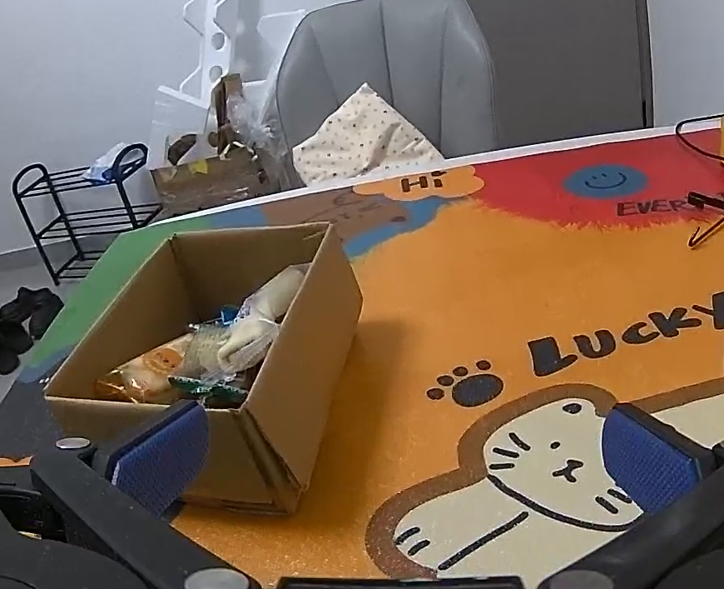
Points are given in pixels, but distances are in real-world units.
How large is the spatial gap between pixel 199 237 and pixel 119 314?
103mm

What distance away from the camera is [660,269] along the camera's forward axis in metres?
0.508

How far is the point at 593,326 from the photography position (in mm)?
467

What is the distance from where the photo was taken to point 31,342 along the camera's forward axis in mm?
2167

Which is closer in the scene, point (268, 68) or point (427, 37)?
point (427, 37)

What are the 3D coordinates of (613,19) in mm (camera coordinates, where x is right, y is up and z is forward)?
(900, 985, 1957)

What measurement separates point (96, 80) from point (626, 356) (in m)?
2.364

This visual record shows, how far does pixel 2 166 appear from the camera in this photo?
2.462m

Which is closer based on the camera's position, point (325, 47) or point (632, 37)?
point (325, 47)

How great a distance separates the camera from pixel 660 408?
14.97 inches

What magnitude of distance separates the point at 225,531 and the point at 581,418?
0.246 meters

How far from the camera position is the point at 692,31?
1.548 metres

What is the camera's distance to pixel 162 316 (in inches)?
20.22

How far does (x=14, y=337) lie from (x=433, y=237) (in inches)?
82.54

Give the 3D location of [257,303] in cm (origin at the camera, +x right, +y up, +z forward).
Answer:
(-7.1, -0.7, 42.3)

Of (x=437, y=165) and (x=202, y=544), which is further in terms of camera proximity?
(x=437, y=165)

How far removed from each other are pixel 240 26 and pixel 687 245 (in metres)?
1.903

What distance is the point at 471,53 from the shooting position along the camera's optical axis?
46.35 inches

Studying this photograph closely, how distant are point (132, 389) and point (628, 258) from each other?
0.432m

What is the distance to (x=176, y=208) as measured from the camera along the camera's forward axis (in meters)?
2.124

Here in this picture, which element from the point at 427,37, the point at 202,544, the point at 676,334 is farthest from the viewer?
the point at 427,37

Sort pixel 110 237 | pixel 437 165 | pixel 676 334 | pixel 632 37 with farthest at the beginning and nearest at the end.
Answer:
pixel 110 237, pixel 632 37, pixel 437 165, pixel 676 334

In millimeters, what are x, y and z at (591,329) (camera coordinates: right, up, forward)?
(179, -29, 465)
